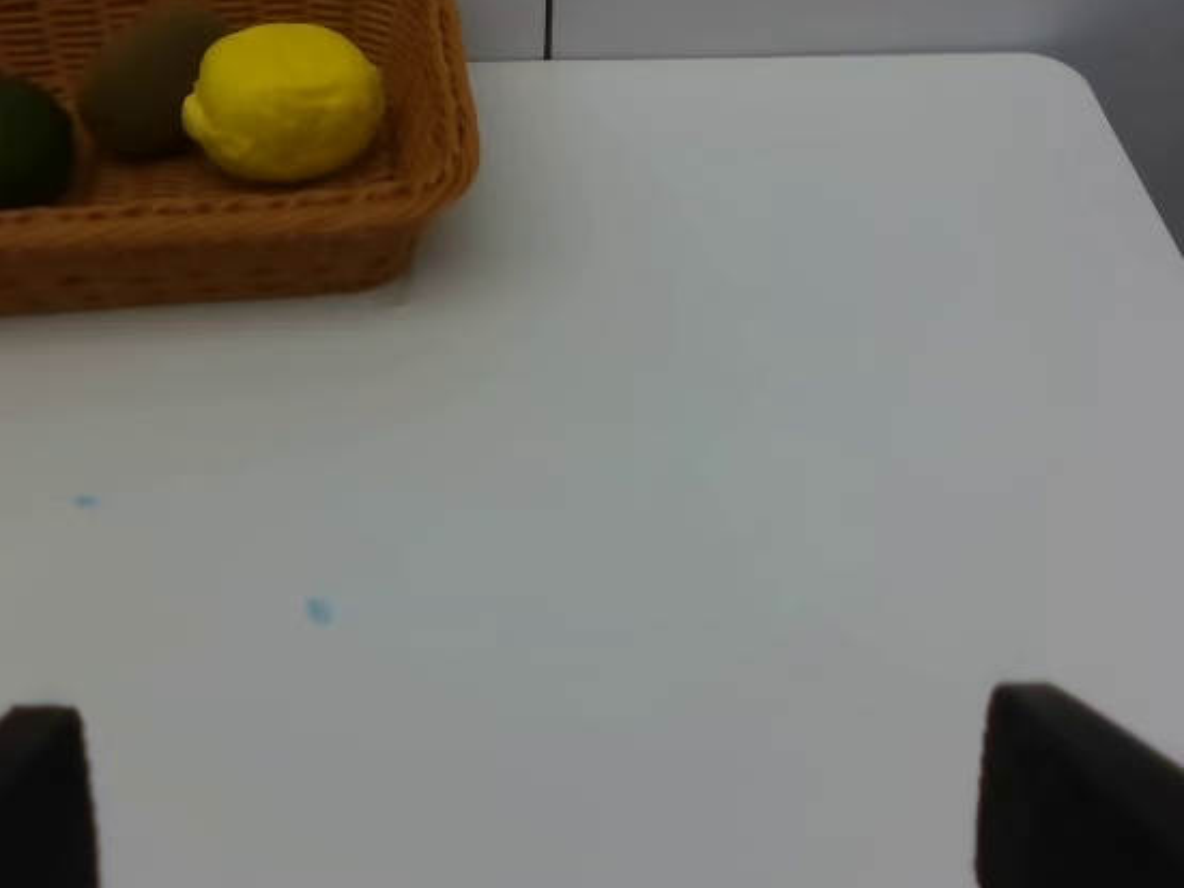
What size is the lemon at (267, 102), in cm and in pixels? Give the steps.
True span ≈ 8.4 cm
Opposite edges: (185, 102), (383, 102)
Span in the image = 383 − 185 = 198 px
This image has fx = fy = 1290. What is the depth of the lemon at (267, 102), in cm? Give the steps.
Distance from the camera = focal length × true span ÷ span in the image = 1290 × 8.4 ÷ 198 = 54.7 cm
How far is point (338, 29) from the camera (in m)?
0.62
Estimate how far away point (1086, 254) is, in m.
0.57
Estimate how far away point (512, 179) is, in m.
0.61
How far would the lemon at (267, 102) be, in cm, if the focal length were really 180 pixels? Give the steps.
Distance from the camera = focal length × true span ÷ span in the image = 180 × 8.4 ÷ 198 = 7.6 cm
